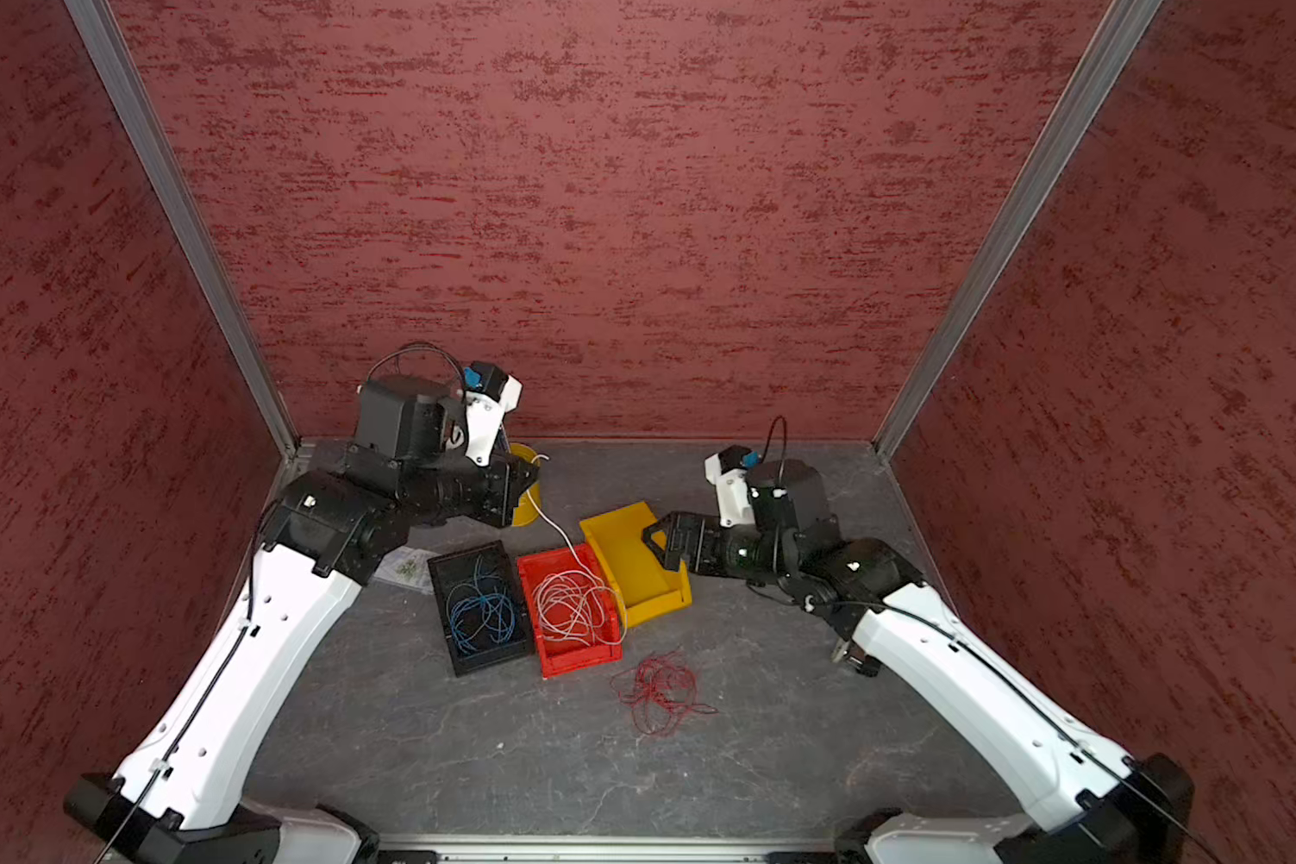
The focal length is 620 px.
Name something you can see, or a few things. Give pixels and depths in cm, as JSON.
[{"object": "blue cable", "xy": [490, 617], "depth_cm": 95.0}, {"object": "red cable tangle", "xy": [658, 691], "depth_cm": 91.5}, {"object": "black plastic bin", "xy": [482, 598], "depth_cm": 97.7}]
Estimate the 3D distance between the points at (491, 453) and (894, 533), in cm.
85.8
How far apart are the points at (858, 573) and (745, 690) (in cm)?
44.6
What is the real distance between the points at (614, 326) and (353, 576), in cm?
74.7
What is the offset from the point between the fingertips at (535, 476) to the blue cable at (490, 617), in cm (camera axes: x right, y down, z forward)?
-8.0, 20.5, 27.5
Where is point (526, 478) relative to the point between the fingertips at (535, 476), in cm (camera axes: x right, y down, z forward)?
-1.0, 0.3, -0.9
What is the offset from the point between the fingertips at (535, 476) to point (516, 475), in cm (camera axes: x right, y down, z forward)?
-1.4, 0.3, -10.1
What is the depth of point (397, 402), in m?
0.46
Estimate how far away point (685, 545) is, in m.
0.68
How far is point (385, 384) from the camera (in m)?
0.48
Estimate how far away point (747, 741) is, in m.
0.87
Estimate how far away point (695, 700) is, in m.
0.90
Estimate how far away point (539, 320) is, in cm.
105.5
